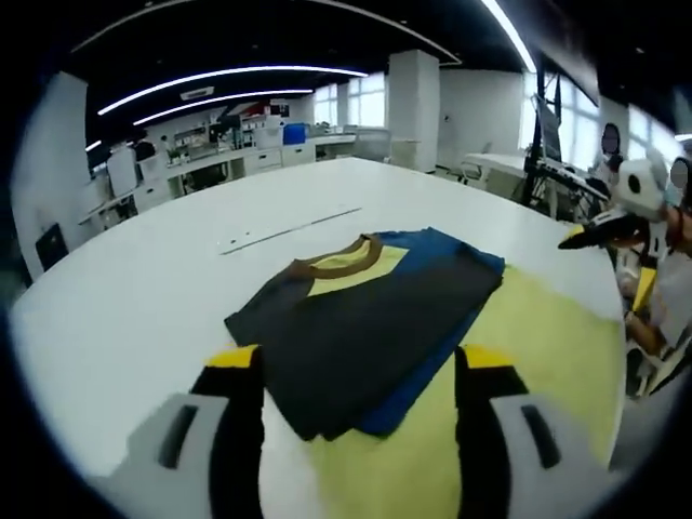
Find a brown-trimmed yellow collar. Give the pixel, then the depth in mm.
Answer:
(369, 262), 305 mm

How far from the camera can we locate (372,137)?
2427mm

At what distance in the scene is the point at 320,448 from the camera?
4.47 inches

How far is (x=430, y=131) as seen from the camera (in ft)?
12.866

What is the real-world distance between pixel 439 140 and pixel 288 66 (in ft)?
12.842

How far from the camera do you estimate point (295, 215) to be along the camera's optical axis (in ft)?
1.492

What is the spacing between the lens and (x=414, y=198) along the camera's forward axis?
551 mm

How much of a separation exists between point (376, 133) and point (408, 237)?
2475mm

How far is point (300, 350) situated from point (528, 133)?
16.166ft

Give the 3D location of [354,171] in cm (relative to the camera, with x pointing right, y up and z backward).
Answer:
(-0.7, 31.4, -82.6)

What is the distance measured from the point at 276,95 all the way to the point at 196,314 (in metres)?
7.529

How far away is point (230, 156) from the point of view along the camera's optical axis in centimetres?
194.9

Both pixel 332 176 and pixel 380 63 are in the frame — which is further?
pixel 380 63

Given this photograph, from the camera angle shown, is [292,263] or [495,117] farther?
[495,117]

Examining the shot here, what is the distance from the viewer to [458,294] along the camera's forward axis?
24.2 cm

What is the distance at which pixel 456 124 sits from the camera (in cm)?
404.9

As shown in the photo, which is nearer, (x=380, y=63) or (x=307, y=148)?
(x=307, y=148)

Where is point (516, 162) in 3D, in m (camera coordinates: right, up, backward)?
(1.756, 1.001, -1.893)
